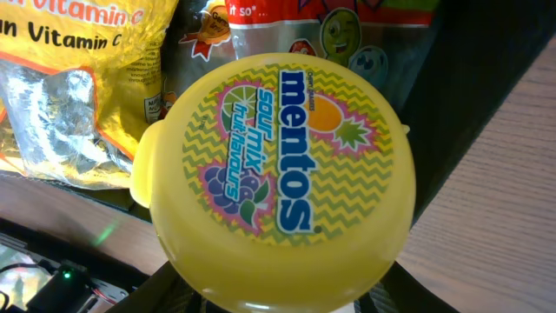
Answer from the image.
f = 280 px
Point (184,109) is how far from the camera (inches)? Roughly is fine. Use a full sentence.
The z-distance from the camera to point (184,109) is 3in.

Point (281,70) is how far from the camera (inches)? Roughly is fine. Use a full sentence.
The z-distance from the camera to point (281,70) is 3in.

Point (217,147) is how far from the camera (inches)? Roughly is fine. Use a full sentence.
The z-distance from the camera to point (217,147) is 3in.

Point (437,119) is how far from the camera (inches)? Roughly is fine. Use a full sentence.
The z-distance from the camera to point (437,119) is 3in.

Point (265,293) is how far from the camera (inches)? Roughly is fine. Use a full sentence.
The z-distance from the camera to point (265,293) is 2in.

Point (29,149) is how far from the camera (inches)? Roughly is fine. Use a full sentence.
The z-distance from the camera to point (29,149) is 5in.

